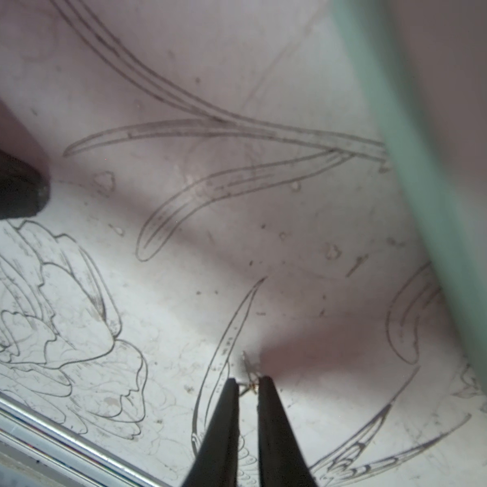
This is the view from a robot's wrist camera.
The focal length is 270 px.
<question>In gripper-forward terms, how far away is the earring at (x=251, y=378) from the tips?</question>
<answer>0.7cm from the fingertips.</answer>
